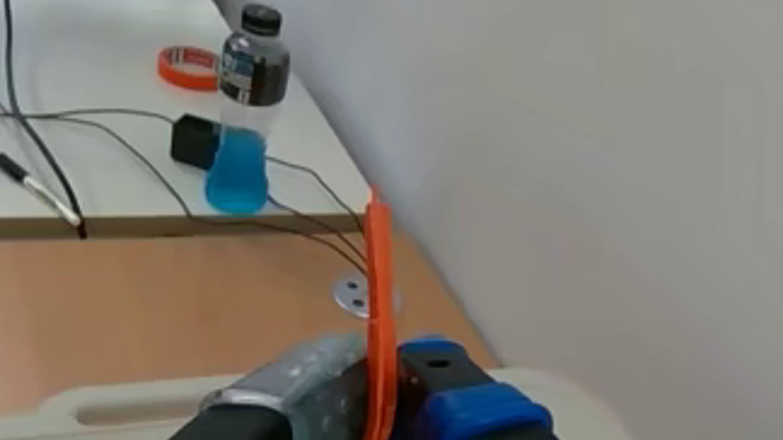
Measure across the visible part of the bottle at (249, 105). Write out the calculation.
Real span ≈ 22.4 cm
Edge pixels: (239, 214), (260, 5)
Span in the image = √((260 − 239)² + (214 − 5)²) = 210 px
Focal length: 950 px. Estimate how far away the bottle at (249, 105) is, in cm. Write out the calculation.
Distance = focal length × real span ÷ span in the image = 950 × 22.4 ÷ 210 = 101.3 cm
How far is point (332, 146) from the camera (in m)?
1.20
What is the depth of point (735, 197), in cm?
69.1
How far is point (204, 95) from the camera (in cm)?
120.4
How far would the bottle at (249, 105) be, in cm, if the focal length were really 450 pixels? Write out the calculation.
Distance = focal length × real span ÷ span in the image = 450 × 22.4 ÷ 210 = 48.0 cm
